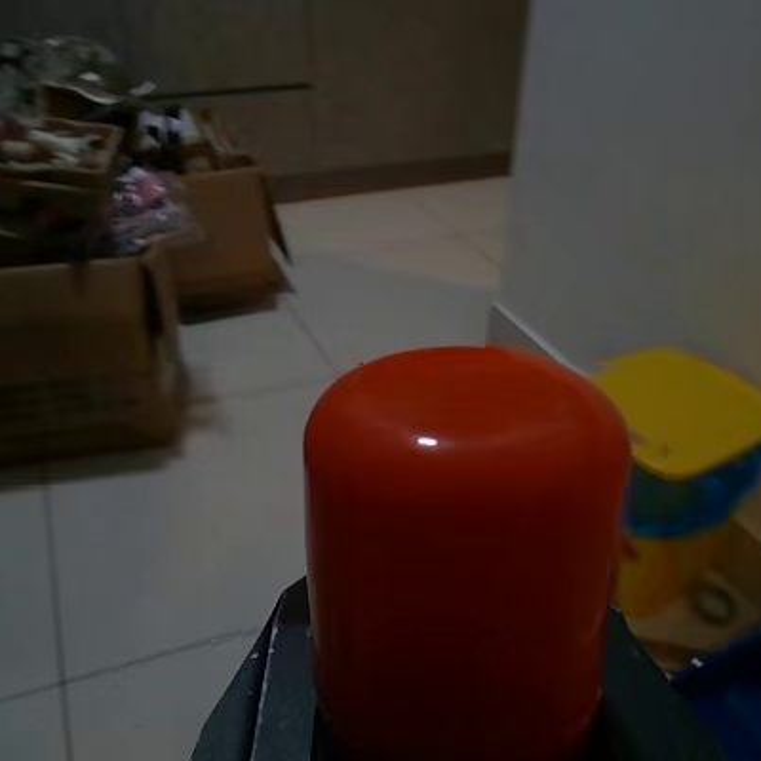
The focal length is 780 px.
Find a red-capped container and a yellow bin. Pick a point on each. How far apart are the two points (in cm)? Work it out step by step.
Red-capped container: pixel (432, 451), depth ≈ 6.0 cm
Yellow bin: pixel (702, 427), depth ≈ 89.6 cm
Offset across the image ≈ 38.7 cm
Depth offset = 89.6 − 6.0 = 83.6 cm
Total distance = √(offset across the image² + depth offset²) = √(38.7² + 83.6²) = 92.1 cm
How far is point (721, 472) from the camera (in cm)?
86.5
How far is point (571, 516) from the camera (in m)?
0.06
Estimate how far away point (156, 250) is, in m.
1.15
